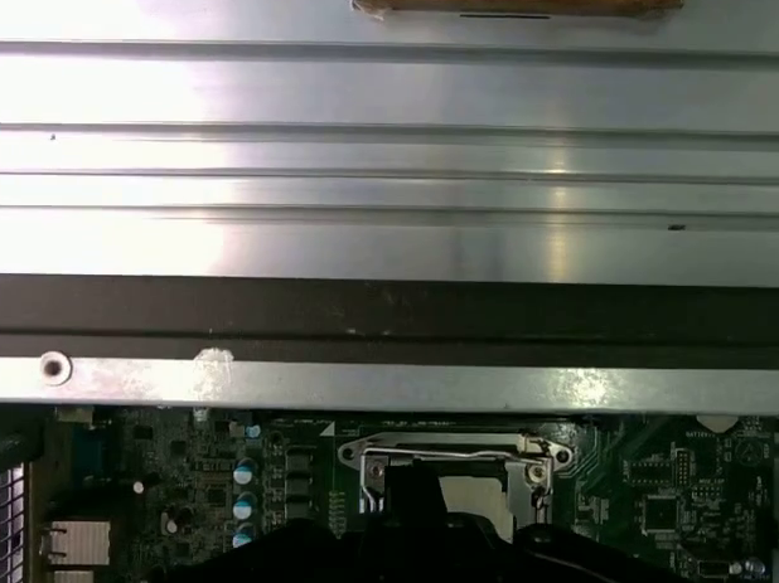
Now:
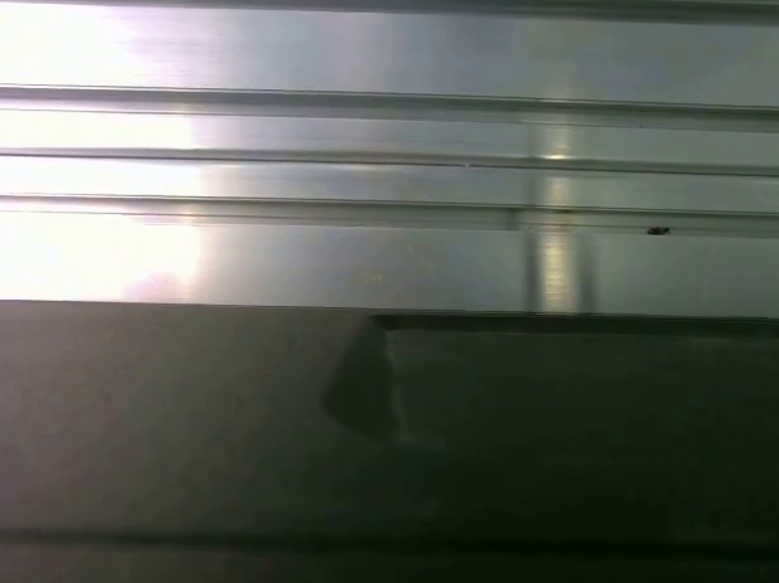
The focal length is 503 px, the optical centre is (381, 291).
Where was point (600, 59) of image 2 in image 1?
[630, 98]
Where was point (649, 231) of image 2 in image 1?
[668, 227]
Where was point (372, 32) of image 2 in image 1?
[458, 79]
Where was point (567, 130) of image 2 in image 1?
[606, 151]
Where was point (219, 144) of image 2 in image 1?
[341, 164]
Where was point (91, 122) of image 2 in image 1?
[242, 149]
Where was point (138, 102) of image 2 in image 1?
[279, 133]
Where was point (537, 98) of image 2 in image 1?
[583, 128]
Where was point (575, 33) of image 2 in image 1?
[611, 78]
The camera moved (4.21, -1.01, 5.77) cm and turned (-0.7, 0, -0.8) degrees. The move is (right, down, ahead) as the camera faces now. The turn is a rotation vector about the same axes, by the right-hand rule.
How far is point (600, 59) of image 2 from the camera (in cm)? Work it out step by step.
In image 1: (630, 98)
Lens distortion: small
Without the rotation = (630, 98) rotated by (0.7, 0, 0.8) degrees = (634, 94)
Disparity in y = 94 - 59 = 35 px
Pixels from centre = 94 - 291 = -197 px
Depth = (focal length * move down - pixels from centre * move ahead) / disparity = (503 * (-1.01) - (-197) * 5.77) / 35 = (-508.03 - (-1136.69)) / 35 = 628.66 / 35 = 18.0 cm
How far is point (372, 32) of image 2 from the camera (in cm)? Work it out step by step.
In image 1: (458, 79)
Lens distortion: small
Without the rotation = (458, 79) rotated by (0.7, 0, 0.8) degrees = (461, 73)
Disparity in x = 461 - 372 = 89 px
Pixels from centre = 461 - 381 = 80 px
Depth = (focal length * move right - pixels from centre * move ahead) / disparity = (503 * 4.21 - 80 * 5.77) / 89 = (2117.63 - 461.6) / 89 = 1656.03 / 89 = 18.6 cm
